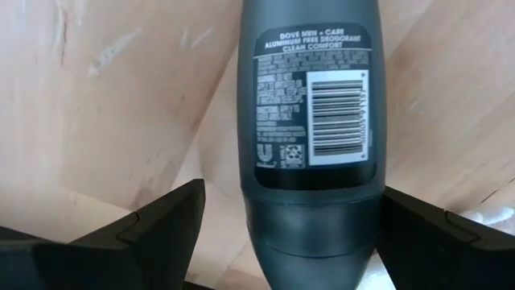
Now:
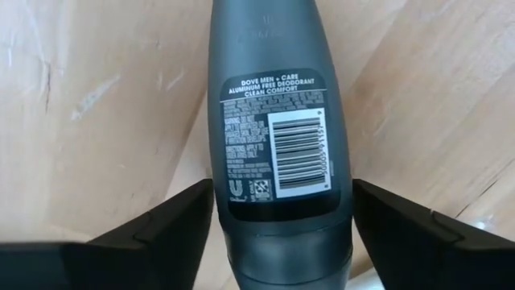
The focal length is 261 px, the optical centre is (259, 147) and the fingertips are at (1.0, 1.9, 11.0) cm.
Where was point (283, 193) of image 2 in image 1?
[317, 160]
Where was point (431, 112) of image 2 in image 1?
[473, 88]
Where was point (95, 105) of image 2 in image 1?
[113, 61]
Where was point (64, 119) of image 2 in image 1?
[80, 75]
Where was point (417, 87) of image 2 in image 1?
[462, 59]
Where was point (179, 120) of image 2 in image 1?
[202, 82]
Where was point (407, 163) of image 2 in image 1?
[440, 142]
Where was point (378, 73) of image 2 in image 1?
[421, 42]
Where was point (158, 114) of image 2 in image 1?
[180, 74]
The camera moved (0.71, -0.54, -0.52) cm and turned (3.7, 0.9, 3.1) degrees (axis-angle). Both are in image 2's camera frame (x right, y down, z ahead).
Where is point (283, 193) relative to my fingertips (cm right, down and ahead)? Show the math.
Match in image 1: (317, 160)
Lens distortion: small
With the camera's turn undone = (317, 160) rotated by (-3.7, -0.9, -3.1) degrees = (314, 174)
Parallax in x = 314 - 283 = 31 px
Pixels from centre = 314 - 259 = 55 px
Depth = (focal length · move right - pixels from centre · move ahead) / parallax = (261 · 0.71 - 55 · (-0.52)) / 31 = (185.31 - (-28.6)) / 31 = 213.91 / 31 = 6.9 cm
Right of the camera = (x - centre x) · depth / focal length = (283 - 259) · 6.9 / 261 = 0.6 cm
Down from the camera = (y - centre y) · depth / focal length = (193 - 147) · 6.9 / 261 = 1.2 cm
Offset = (right, down, depth) - fingertips = (0.6, 1.2, 6.9) - (1.0, 1.9, 11.0) = (-0.4, -0.7, -4.1) cm
Between the fingers? no
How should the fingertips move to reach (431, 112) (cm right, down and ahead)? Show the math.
Match in image 1: (473, 88)
Lens distortion: small
With the camera's turn undone = (473, 88) rotated by (-3.7, -0.9, -3.1) degrees = (460, 95)
Parallax in x = 460 - 431 = 29 px
Pixels from centre = 460 - 259 = 201 px
Depth = (focal length · move right - pixels from centre · move ahead) / parallax = (261 · 0.71 - 201 · (-0.52)) / 29 = (185.31 - (-104.52)) / 29 = 289.83 / 29 = 10.0 cm
Right of the camera = (x - centre x) · depth / focal length = (431 - 259) · 10.0 / 261 = 6.6 cm
Down from the camera = (y - centre y) · depth / focal length = (112 - 147) · 10.0 / 261 = -1.3 cm
Offset = (right, down, depth) - fingertips = (6.6, -1.3, 10.0) - (1.0, 1.9, 11.0) = (5.6, -3.2, -1.0) cm
Between the fingers? no
